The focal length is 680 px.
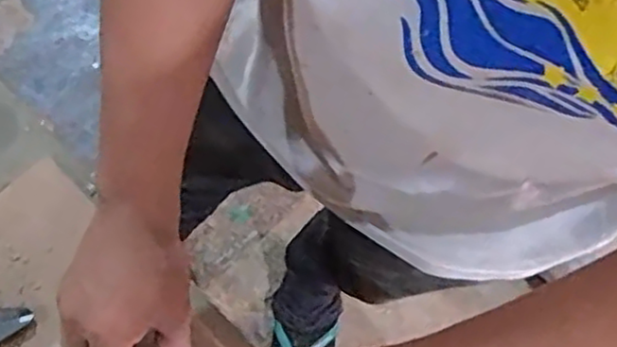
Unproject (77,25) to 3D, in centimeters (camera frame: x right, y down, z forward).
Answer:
(-51.8, -33.3, 147.8)

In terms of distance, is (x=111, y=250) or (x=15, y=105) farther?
(x=15, y=105)

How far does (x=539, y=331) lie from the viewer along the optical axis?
369 millimetres

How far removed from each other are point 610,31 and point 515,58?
0.043 m

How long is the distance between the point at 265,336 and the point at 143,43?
0.972 metres

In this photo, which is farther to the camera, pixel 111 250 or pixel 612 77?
pixel 111 250

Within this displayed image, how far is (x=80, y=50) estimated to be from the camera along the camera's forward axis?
1.454 meters

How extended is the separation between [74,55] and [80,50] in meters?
0.018

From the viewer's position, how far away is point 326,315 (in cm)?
126.8

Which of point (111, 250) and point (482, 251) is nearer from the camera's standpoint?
point (111, 250)

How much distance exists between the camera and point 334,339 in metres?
1.288

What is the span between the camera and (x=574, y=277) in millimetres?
390

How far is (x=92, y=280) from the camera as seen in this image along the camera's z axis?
41.7 cm

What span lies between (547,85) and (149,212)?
0.247 meters

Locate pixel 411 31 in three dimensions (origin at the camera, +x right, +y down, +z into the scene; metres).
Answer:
(0.044, -0.063, 0.324)

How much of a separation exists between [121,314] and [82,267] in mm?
48

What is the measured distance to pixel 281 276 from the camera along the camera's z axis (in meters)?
1.330

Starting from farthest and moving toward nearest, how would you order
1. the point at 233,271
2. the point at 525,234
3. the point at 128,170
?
1. the point at 233,271
2. the point at 525,234
3. the point at 128,170

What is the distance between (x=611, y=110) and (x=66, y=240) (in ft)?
1.332

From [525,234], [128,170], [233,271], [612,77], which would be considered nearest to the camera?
[612,77]

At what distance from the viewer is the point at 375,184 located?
0.502m

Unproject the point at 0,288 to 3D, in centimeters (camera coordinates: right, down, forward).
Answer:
(-24.2, 9.1, 50.0)

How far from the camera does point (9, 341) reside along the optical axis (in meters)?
0.486
